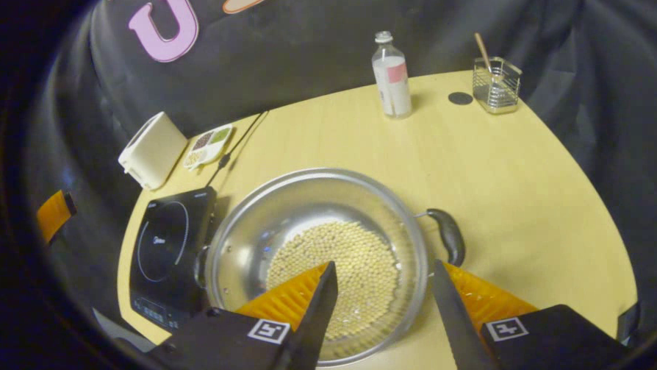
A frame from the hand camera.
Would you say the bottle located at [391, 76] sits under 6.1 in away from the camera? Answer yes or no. No
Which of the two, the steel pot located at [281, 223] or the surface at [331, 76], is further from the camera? The surface at [331, 76]
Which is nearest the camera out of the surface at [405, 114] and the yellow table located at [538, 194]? The yellow table located at [538, 194]
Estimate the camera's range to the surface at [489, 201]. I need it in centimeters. Approximately 26.6 cm
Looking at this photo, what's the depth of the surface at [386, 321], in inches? Approximately 8.3 in
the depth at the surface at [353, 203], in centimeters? Approximately 30.1 cm
